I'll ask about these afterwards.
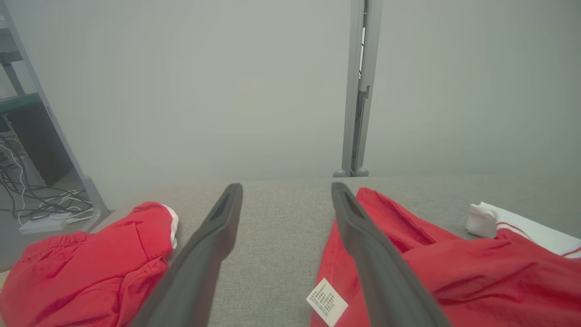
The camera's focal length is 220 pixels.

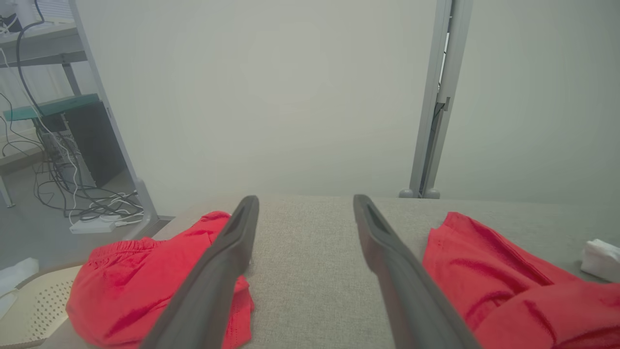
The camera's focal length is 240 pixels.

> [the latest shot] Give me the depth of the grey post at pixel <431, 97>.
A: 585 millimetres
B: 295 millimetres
A
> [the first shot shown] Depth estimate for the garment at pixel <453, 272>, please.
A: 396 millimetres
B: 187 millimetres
B
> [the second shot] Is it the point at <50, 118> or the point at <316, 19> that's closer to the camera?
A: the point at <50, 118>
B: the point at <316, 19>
B
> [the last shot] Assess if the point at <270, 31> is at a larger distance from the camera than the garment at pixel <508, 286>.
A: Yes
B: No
A
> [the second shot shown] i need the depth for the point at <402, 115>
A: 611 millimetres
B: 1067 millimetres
A
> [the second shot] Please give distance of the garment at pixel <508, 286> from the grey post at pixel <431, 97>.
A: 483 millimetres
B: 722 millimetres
A
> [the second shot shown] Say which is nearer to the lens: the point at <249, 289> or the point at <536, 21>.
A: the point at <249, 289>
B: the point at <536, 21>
A
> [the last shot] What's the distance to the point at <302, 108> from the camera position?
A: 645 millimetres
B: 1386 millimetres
A
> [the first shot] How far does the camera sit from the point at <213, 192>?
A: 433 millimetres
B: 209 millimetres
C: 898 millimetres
A
